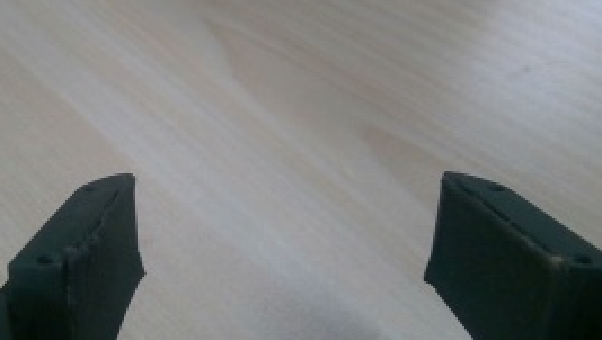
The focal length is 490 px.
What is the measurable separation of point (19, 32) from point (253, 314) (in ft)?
0.53

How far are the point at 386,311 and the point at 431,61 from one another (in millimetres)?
105

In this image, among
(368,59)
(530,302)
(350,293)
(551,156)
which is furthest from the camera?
(368,59)

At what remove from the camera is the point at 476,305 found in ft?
0.29

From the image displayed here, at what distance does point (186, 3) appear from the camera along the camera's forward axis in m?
0.22

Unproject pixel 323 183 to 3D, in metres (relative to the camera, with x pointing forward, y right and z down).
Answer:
(0.169, 0.007, 0.005)

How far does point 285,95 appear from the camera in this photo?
18.9cm

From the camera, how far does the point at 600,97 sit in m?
0.20

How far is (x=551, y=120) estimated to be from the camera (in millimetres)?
188

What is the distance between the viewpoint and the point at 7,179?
0.531 feet

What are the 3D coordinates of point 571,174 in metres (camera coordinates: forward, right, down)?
(0.176, 0.090, 0.002)

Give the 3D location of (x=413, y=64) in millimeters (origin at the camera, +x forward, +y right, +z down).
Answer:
(202, 44, -42)

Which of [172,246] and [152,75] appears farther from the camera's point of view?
[152,75]

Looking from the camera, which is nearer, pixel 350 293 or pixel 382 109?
pixel 350 293

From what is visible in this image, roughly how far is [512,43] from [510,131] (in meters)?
0.05

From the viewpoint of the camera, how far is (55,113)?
7.04 inches

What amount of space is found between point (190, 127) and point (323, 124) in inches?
1.94

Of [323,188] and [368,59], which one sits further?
[368,59]

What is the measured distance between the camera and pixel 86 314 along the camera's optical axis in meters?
0.07

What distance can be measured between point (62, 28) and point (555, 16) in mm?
212

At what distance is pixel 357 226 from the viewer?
161 millimetres

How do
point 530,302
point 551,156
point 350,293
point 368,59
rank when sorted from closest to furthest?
point 530,302 → point 350,293 → point 551,156 → point 368,59

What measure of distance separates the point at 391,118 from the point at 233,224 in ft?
0.23
